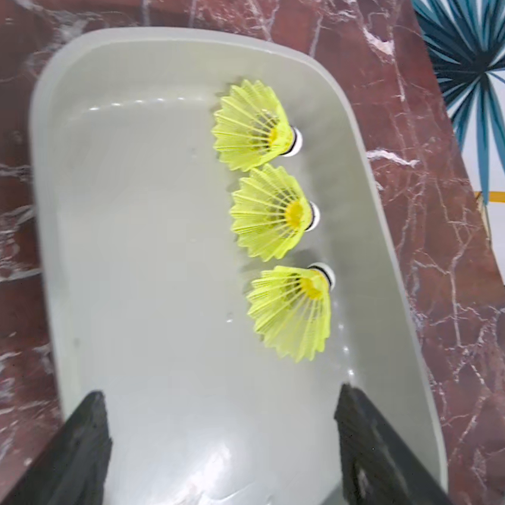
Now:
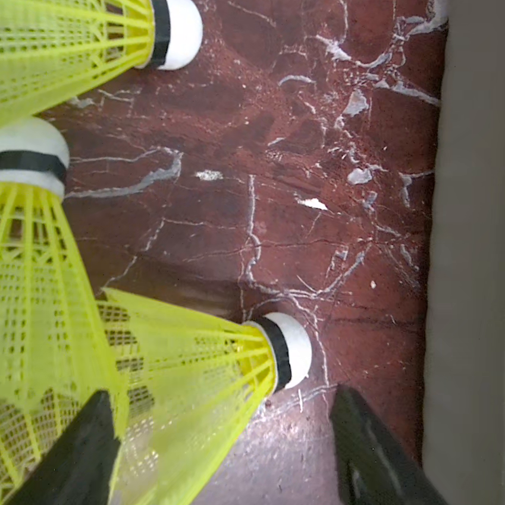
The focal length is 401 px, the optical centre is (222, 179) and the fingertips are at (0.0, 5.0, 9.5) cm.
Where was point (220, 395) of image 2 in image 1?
out of view
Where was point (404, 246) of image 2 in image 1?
[55, 409]
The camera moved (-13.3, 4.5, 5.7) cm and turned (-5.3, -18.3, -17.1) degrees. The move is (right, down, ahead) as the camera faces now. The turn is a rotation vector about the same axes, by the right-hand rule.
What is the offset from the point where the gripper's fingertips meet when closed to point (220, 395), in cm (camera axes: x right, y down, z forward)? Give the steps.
Match in image 1: out of view, so can't triangulate
Depth ≈ 11.9 cm
Right of the camera ≈ -0.1 cm
Down from the camera ≈ 6.0 cm
Offset = (right, down, depth) - fingertips = (-0.1, 6.0, 11.9) - (0.0, 5.0, 9.5) = (-0.1, 1.0, 2.4) cm
Between the fingers? no
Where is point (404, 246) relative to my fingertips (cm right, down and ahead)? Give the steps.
Match in image 1: (55, 409)
Lens distortion: small
Without the rotation = (55, 409) rotated by (5.3, 18.3, 17.1) degrees = (148, 311)
Parallax in x = 148 - 404 = -256 px
Pixels from centre = 148 - 222 = -74 px
Depth = (focal length × move right - pixels from centre × move ahead) / parallax = (401 × (-13.3) - (-74) × 5.7) / (-256) = (-5333.3 - (-421.8)) / (-256) = -4911.5 / (-256) = 19.2 cm
Right of the camera ≈ 8.7 cm
Down from the camera ≈ 3.0 cm
Offset = (right, down, depth) - fingertips = (8.7, 3.0, 19.2) - (0.0, 5.0, 9.5) = (8.7, -2.0, 9.7) cm
Between the fingers? no
